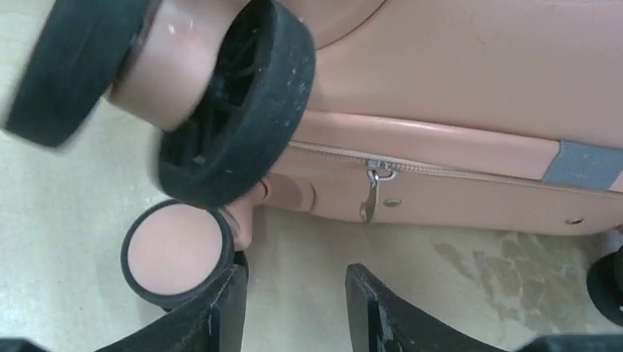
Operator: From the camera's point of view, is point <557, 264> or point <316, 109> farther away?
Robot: point <557, 264>
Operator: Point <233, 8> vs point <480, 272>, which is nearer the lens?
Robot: point <233, 8>
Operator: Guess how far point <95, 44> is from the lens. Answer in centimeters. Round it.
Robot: 7
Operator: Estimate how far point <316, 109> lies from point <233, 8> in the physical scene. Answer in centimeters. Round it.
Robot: 6
